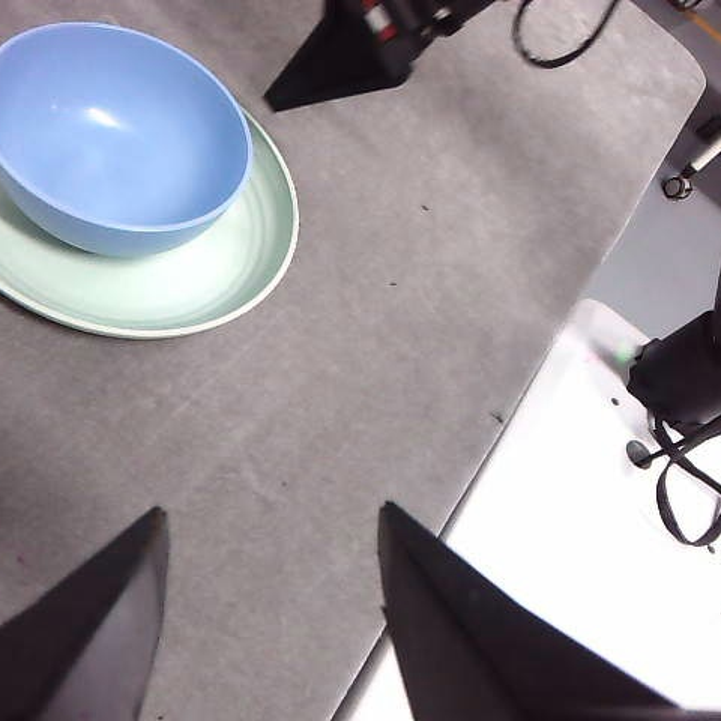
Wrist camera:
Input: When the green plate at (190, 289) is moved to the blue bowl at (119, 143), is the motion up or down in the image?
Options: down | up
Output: up
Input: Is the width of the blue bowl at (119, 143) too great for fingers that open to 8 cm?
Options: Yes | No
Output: Yes
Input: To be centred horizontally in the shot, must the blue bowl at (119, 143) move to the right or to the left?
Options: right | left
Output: right
